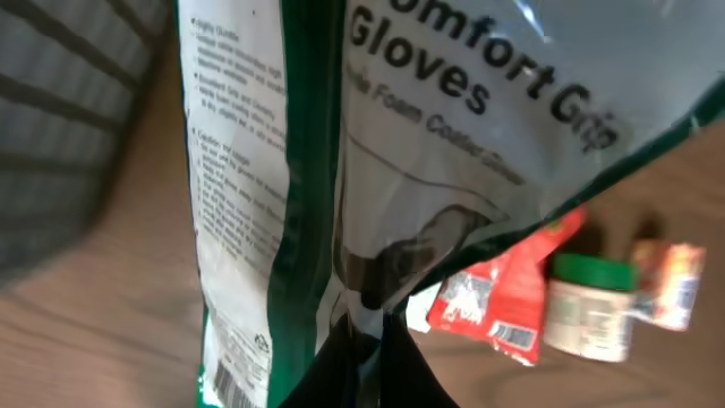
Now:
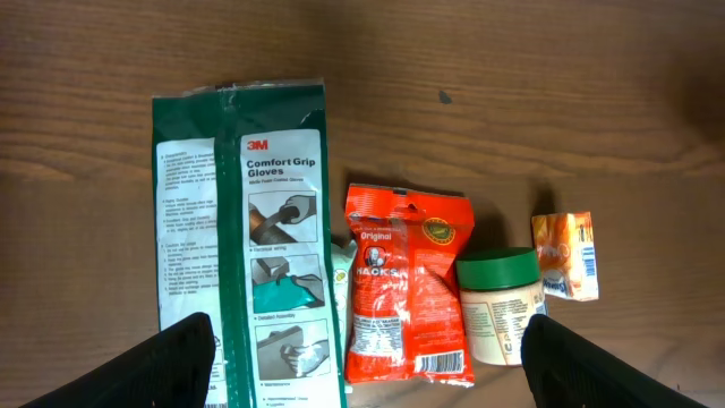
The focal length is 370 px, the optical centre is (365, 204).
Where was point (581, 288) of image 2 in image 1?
[666, 315]
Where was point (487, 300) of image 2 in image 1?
[578, 293]
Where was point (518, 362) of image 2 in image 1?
[592, 356]
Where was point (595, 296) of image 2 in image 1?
[679, 327]
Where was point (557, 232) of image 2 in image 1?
[661, 259]
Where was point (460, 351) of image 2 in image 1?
[534, 331]
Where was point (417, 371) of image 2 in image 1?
[490, 334]
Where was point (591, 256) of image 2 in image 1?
[689, 290]
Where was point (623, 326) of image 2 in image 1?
[689, 372]
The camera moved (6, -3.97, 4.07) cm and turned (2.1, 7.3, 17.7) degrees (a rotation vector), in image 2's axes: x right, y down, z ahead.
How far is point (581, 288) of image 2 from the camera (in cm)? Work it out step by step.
Match in image 1: (666, 315)
Lens distortion: small
Without the rotation = (666, 315) rotated by (-2.1, -7.3, -17.7) degrees = (616, 237)
Parallax in y = 237 - 288 = -51 px
Pixels from centre = 237 - 204 = 33 px
Depth = (focal length * move down - pixels from centre * move ahead) / parallax = (370 * (-3.97) - 33 * 4.07) / (-51) = (-1468.9 - 134.31) / (-51) = -1603.21 / (-51) = 31.4 cm
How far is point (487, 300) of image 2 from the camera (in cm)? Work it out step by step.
Match in image 1: (578, 293)
Lens distortion: small
Without the rotation = (578, 293) rotated by (-2.1, -7.3, -17.7) degrees = (538, 243)
Parallax in y = 243 - 300 = -57 px
Pixels from centre = 243 - 204 = 39 px
Depth = (focal length * move down - pixels from centre * move ahead) / parallax = (370 * (-3.97) - 39 * 4.07) / (-57) = (-1468.9 - 158.73) / (-57) = -1627.63 / (-57) = 28.6 cm
